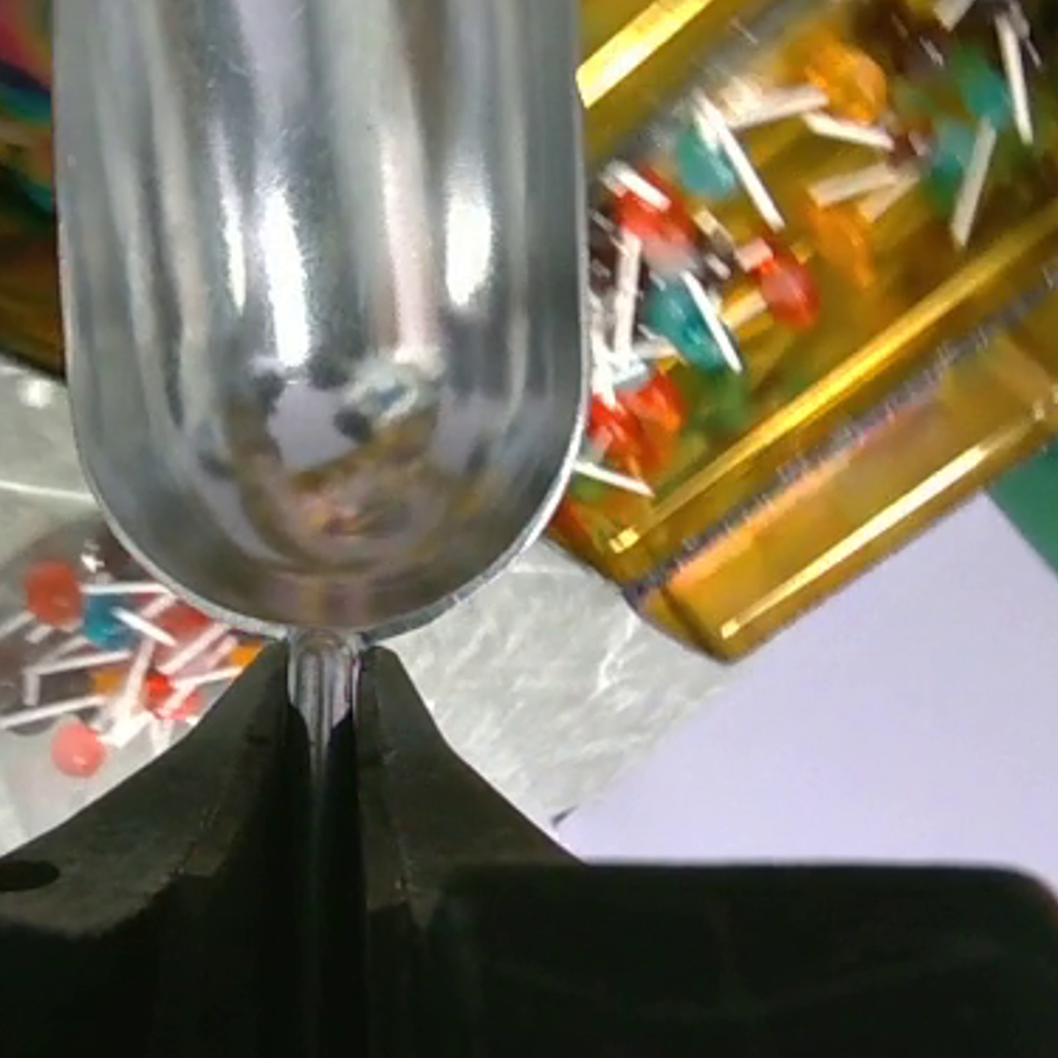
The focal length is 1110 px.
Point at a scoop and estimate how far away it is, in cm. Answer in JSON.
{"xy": [317, 229], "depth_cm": 12.1}
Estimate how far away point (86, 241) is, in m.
0.124
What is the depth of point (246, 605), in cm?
12.6
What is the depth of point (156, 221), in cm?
12.2
